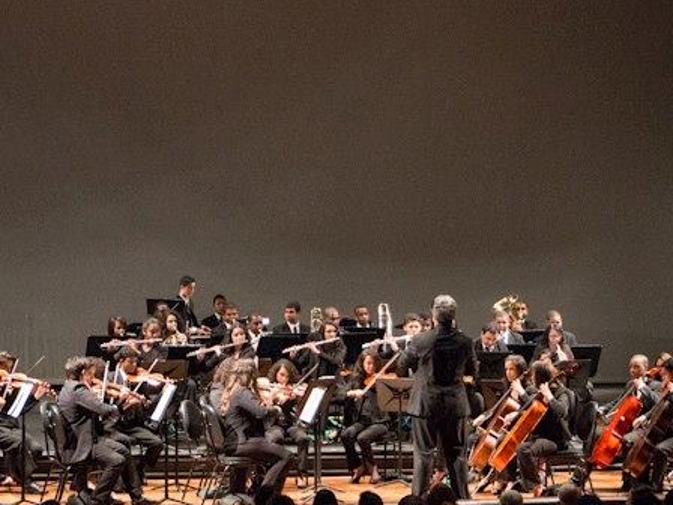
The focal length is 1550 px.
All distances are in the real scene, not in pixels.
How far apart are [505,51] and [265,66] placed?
278 cm

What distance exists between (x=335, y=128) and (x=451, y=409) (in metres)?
7.81

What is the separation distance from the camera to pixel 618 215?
18296 millimetres

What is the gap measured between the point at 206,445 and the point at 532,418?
114 inches

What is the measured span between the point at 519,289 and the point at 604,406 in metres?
3.58

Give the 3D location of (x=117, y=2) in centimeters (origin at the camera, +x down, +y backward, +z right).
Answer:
(-282, -1779, -246)

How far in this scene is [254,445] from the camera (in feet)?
37.6

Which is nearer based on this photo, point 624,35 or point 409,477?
point 409,477

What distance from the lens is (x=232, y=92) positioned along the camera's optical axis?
59.1 feet

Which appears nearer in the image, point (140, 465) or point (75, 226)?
point (140, 465)

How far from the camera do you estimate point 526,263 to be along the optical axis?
1827 cm

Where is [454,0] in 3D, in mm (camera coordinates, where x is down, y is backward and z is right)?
(-2882, -18012, 1356)

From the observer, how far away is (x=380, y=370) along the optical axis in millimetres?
12772

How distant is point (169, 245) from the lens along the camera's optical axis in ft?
59.0

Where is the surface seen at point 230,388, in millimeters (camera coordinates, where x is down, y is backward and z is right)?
(1015, -11571, -790)

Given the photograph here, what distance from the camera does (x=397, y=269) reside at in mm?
18229

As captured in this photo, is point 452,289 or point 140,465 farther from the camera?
point 452,289

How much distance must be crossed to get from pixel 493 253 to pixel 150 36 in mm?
4669

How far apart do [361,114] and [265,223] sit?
168cm

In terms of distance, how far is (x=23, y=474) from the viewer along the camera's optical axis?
11929 millimetres

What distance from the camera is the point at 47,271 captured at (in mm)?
17790
